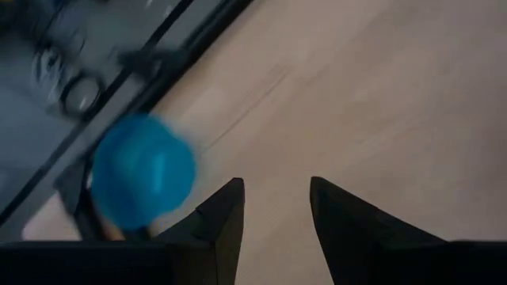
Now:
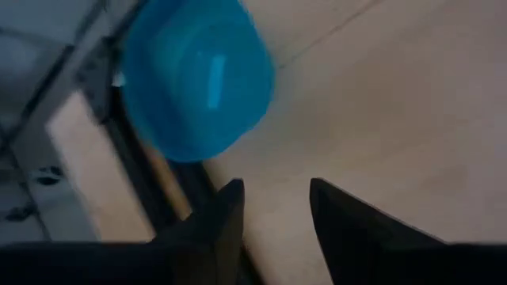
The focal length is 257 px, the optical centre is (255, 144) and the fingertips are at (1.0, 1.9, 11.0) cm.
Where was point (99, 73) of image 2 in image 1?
[75, 178]
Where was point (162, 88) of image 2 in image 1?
[122, 182]
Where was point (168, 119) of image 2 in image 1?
[125, 203]
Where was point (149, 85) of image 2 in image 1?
[112, 181]
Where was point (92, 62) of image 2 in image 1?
[69, 172]
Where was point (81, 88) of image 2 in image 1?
[59, 191]
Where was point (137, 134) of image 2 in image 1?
[101, 221]
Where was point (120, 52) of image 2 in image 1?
[92, 161]
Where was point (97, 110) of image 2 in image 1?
[70, 206]
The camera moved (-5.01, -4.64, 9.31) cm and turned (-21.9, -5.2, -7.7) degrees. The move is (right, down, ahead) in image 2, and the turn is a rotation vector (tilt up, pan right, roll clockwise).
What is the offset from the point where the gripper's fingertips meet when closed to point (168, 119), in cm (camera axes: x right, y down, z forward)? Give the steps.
Same point in image 1: (125, 203)
Lens distortion: small
Without the rotation = (125, 203) rotated by (21.9, 5.2, 7.7) degrees = (153, 88)
Parallax in y = 88 - 119 = -31 px
Pixels from centre = 88 - 144 = -56 px
Depth = (focal length * move down - pixels from centre * move ahead) / parallax = (257 * (-4.64) - (-56) * 9.31) / (-31) = (-1192.48 - (-521.36)) / (-31) = -671.12 / (-31) = 21.6 cm
Right of the camera = (x - centre x) * depth / focal length = (168 - 255) * 21.6 / 257 = -7.3 cm
Down from the camera = (y - centre y) * depth / focal length = (119 - 144) * 21.6 / 257 = -2.1 cm
From the fingertips = (right, down, depth) - fingertips = (-7.3, -2.1, 21.6) - (1.0, 1.9, 11.0) = (-8.3, -4.0, 10.6) cm
If I closed now, would that point be between the fingertips? no
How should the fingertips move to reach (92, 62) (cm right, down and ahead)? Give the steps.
Same point in image 1: (69, 172)
Lens distortion: small, but the point shifts too little to triangulate reliably
Estimated depth ~ 23.9 cm
Right of the camera ~ -15.3 cm
Down from the camera ~ -7.7 cm
From the fingertips = (right, down, depth) - fingertips = (-15.3, -7.7, 23.9) - (1.0, 1.9, 11.0) = (-16.3, -9.6, 12.9) cm
If I closed now, would that point be between the fingertips? no
